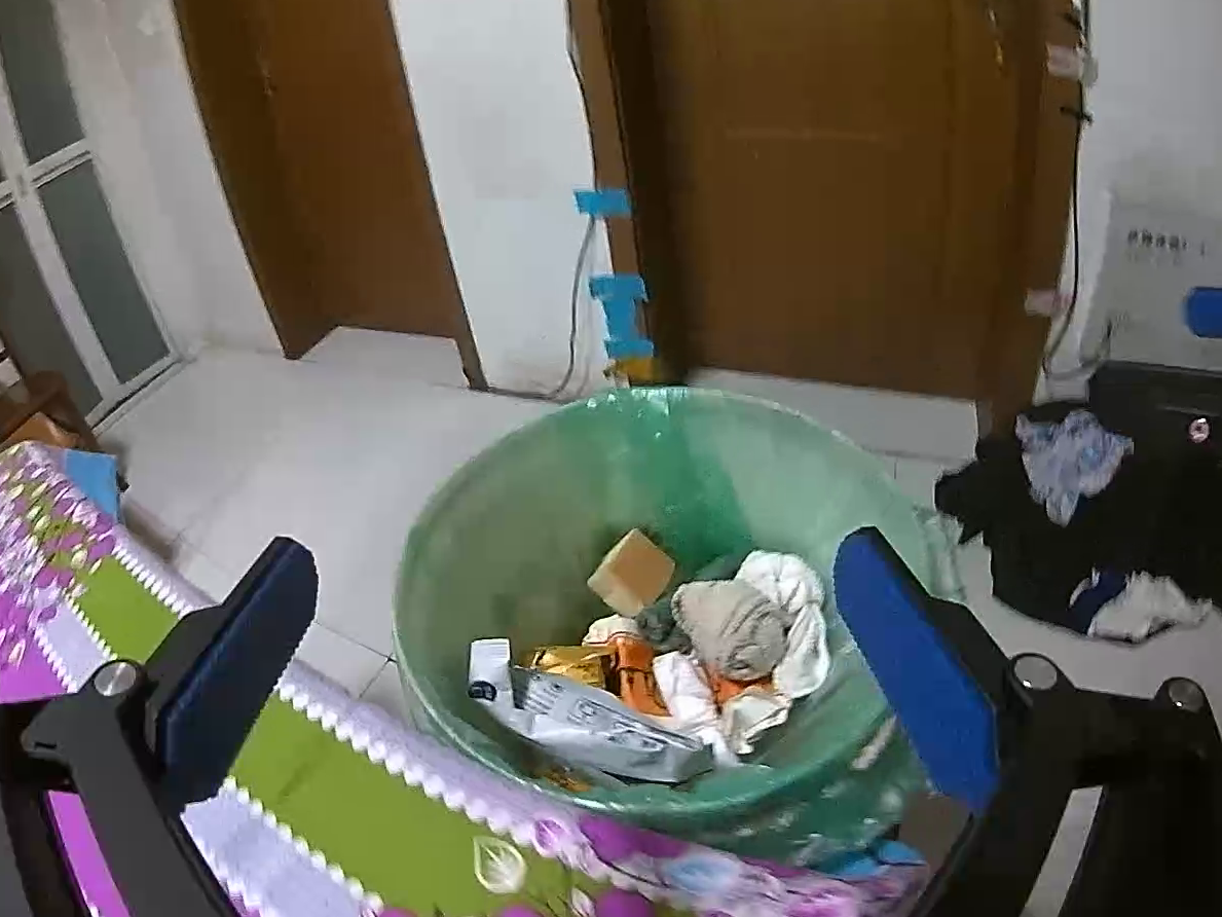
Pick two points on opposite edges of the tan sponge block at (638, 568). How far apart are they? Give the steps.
Actual size ≈ 5.2 cm
Edge pixels: (605, 604), (659, 547)
Apparent size = √((659 − 605)² + (604 − 547)²) = 79 px
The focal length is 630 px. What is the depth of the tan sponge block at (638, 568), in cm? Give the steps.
Depth = focal length × actual size ÷ apparent size = 630 × 5.2 ÷ 79 = 41.5 cm
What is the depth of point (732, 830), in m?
0.17
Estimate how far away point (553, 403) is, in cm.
165.8
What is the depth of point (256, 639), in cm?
7.9
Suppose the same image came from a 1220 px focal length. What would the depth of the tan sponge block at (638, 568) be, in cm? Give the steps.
Depth = focal length × actual size ÷ apparent size = 1220 × 5.2 ÷ 79 = 80.3 cm
